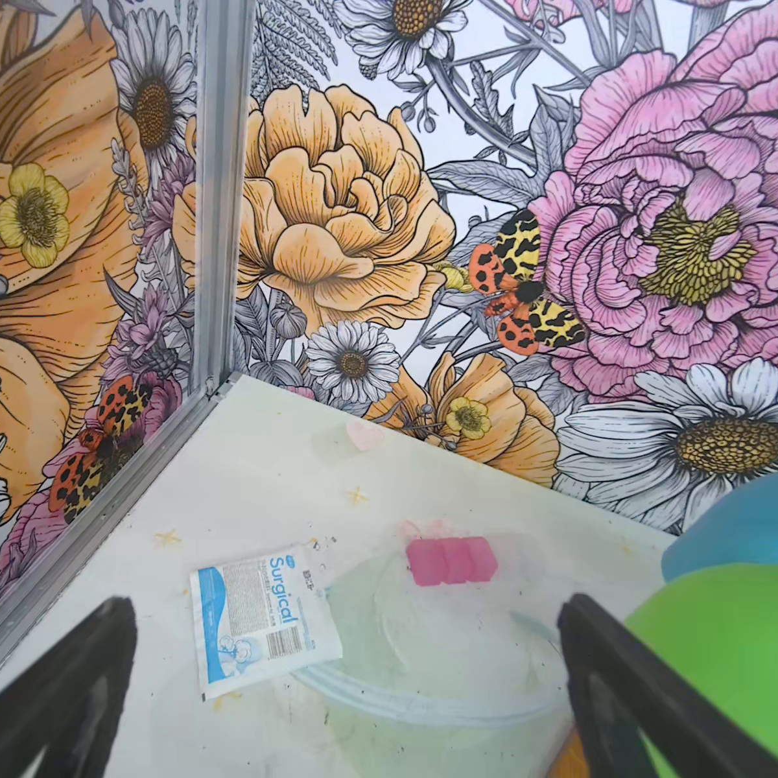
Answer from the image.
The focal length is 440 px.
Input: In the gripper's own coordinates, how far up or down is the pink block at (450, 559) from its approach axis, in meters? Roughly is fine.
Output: down by 0.26 meters
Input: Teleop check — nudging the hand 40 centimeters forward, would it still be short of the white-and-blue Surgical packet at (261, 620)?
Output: nope
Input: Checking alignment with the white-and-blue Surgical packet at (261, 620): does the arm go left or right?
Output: left
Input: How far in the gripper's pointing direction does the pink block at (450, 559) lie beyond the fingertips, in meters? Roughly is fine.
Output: ~0.25 meters
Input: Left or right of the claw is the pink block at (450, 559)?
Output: right
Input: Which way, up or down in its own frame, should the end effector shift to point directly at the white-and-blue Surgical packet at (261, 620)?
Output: down
